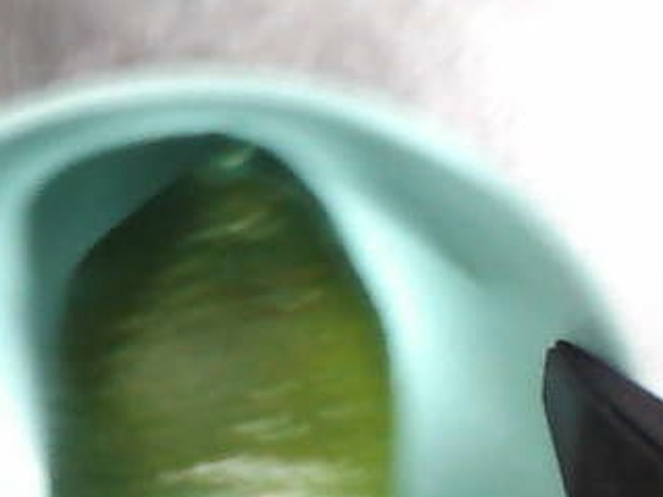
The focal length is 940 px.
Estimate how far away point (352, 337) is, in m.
0.135
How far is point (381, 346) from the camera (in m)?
0.142
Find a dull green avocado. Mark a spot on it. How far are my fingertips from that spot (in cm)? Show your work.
Where the fingertips would meet: pixel (266, 373), depth ≈ 12.3 cm
Dull green avocado: pixel (223, 431), depth ≈ 12.7 cm
Ahead = object depth - fingertip depth = 12.7 - 12.3 = 0.4 cm
Right of the fingertips ≈ -0.6 cm
Down from the fingertips ≈ 0.9 cm
Straight-line distance = sqrt(ahead^2 + right^2 + down^2) = sqrt(0.4^2 + (-0.6)^2 + 0.9^2) = 1.2 cm
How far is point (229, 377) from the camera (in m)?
0.128
